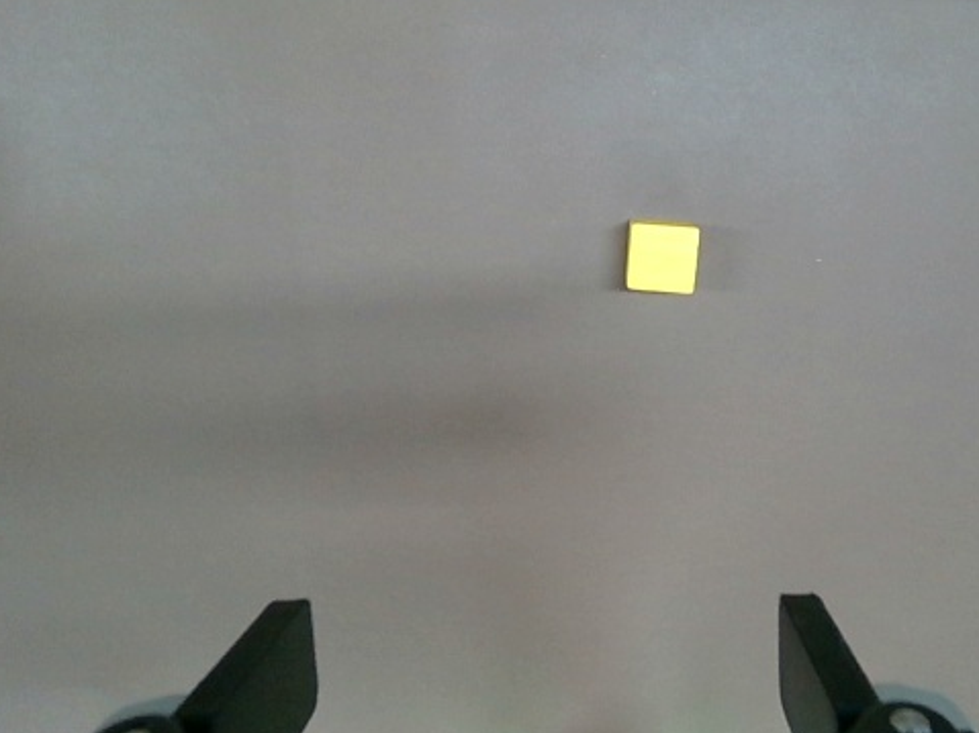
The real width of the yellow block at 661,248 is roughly 5.1 cm.
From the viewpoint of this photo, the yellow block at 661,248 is 58.0 cm away.
